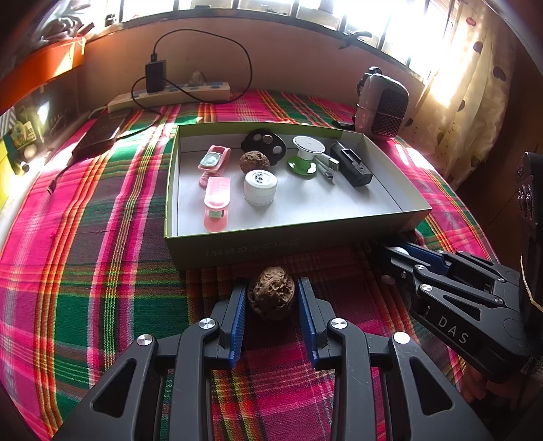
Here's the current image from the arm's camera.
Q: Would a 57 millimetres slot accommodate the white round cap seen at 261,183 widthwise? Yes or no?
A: yes
